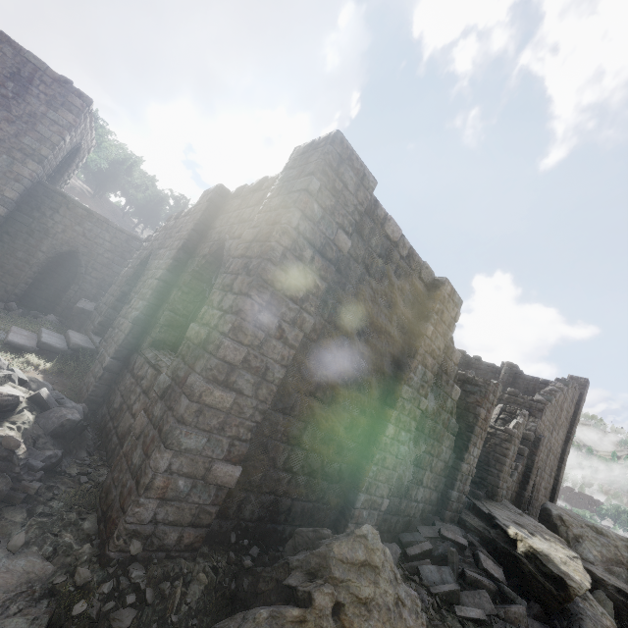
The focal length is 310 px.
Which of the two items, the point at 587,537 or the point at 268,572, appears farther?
the point at 587,537

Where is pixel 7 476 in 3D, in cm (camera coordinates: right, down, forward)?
(-392, 208, 402)

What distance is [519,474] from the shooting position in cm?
1681

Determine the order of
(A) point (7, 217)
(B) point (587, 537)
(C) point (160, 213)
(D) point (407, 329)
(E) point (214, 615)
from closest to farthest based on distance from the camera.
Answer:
(E) point (214, 615) → (D) point (407, 329) → (A) point (7, 217) → (B) point (587, 537) → (C) point (160, 213)

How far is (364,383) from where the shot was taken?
7125 mm

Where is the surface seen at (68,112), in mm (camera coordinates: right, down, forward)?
(-11748, -9638, 15008)

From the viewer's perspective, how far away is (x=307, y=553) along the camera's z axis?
175 inches

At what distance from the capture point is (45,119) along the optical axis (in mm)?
14625

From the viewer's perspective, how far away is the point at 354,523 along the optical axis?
7.04 metres

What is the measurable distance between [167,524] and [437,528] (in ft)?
28.2

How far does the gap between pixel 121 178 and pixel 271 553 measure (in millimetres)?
66359

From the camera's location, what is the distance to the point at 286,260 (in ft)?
16.5

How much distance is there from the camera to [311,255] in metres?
5.34

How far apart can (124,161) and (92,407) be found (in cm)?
6946

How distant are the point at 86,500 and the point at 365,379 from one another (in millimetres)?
5297

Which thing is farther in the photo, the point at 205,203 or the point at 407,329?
the point at 205,203

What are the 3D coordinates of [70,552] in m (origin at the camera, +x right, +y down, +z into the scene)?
(-3.00, 2.94, 3.87)

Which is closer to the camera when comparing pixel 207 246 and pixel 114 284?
pixel 207 246

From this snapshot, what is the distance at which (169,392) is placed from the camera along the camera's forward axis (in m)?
4.86

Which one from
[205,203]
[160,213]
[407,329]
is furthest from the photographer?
[160,213]

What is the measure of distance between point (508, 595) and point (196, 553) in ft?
27.5

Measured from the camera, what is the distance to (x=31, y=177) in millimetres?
14469

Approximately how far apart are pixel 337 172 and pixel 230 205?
428cm
